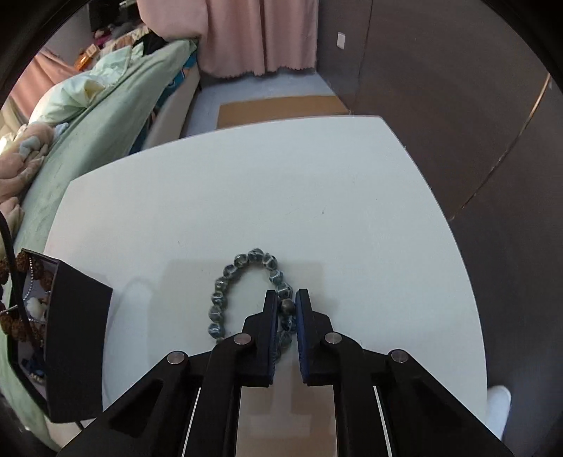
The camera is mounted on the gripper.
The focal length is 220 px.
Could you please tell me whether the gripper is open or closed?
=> The gripper is nearly closed, with only a narrow gap between its two fingers.
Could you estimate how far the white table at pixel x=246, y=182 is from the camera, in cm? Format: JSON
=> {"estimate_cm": 17}
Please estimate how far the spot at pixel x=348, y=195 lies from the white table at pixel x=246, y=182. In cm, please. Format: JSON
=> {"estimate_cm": 8}
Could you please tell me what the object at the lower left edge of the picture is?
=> It is a black open box with beads and other small items inside.
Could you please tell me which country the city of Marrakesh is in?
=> Morocco
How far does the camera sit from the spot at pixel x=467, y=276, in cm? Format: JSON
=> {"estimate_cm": 12}
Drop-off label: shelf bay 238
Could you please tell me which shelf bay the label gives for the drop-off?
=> The label gives shelf bay 238.
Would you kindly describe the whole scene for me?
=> A black two-fingered gripper reaches over a white tabletop, where a loop of dark grey-green beads lies between and beside its fingertips. A black open box holding small items is on the left. Behind the table are a bed with pale green bedding, some pink hanging fabric and a dark brown panelled surface.
